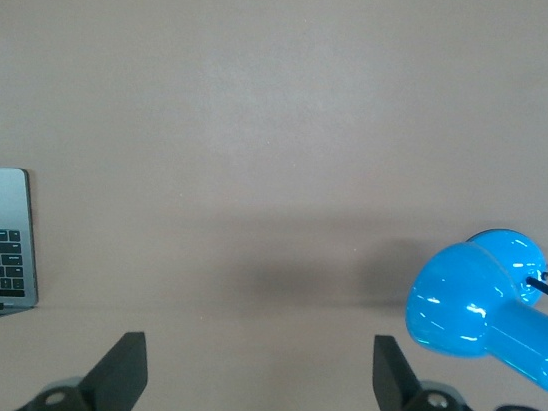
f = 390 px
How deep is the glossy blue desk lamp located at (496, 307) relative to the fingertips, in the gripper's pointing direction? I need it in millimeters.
164 mm

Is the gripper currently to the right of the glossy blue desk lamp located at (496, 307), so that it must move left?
Nope

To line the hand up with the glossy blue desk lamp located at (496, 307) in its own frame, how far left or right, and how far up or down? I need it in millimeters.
Right 193 mm, down 51 mm

